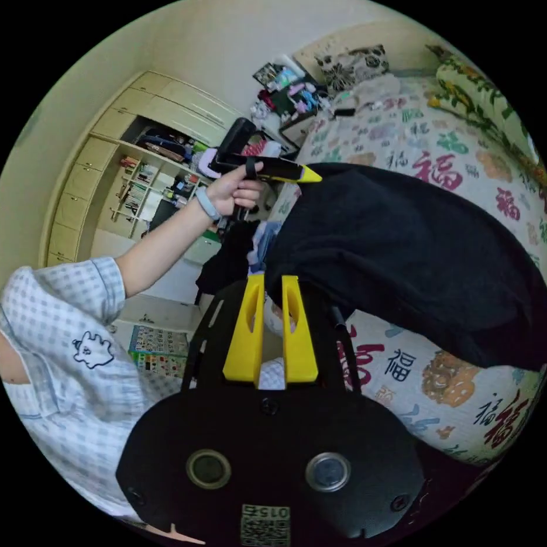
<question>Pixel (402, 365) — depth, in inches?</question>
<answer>Estimated at 12.3 inches.</answer>
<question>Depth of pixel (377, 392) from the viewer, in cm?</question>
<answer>32.9 centimetres or so.</answer>
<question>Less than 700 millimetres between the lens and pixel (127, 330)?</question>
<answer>No.</answer>
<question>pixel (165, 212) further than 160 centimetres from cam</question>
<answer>Yes.</answer>
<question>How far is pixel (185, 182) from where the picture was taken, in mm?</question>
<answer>2027 millimetres.</answer>
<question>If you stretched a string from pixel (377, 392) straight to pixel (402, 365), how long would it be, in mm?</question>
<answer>About 102 millimetres, straight-line.</answer>
